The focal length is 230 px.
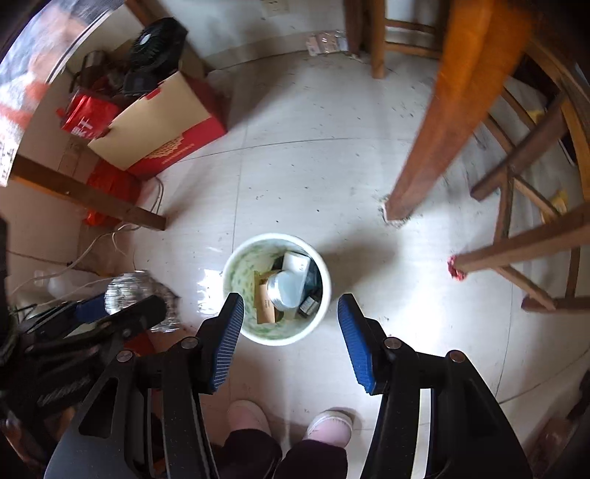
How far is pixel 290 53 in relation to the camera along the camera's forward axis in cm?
67.5

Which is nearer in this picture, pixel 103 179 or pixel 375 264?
pixel 375 264

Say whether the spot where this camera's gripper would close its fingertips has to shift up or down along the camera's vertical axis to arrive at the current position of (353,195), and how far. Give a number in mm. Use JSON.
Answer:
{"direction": "up", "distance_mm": 155}

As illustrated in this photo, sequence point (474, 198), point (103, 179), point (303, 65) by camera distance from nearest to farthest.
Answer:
point (474, 198) → point (103, 179) → point (303, 65)

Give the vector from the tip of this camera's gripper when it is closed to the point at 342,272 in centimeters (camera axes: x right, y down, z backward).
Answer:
(12.3, 2.7, -37.5)

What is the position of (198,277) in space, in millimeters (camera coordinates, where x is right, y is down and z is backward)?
(-247, 92, -587)

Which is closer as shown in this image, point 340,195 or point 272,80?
point 340,195

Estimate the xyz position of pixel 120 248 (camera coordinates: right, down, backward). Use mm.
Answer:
(-637, 19, -691)

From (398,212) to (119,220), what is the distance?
35.76 inches

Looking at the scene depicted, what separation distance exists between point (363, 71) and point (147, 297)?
857 mm

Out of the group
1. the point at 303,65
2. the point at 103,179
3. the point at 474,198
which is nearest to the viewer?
the point at 474,198

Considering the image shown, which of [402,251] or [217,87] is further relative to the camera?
[217,87]

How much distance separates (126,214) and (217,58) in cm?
73.0

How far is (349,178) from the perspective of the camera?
537 millimetres

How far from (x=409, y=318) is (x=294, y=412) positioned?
0.37 metres

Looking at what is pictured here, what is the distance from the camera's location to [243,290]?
41.5cm

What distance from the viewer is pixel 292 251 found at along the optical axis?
17.27 inches

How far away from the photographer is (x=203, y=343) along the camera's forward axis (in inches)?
3.16

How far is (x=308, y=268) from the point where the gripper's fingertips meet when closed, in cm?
32.2

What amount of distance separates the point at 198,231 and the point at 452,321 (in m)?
0.71

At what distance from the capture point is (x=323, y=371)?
47.0 centimetres

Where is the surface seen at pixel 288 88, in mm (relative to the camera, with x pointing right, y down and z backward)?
(0, -524, -636)

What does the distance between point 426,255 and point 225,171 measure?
23.05 inches

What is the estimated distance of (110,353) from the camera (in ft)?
0.26

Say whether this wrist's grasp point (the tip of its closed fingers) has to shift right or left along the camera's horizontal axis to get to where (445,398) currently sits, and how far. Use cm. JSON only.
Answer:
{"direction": "right", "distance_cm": 5.3}

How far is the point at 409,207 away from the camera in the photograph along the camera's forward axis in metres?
0.40

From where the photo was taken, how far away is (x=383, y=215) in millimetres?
503
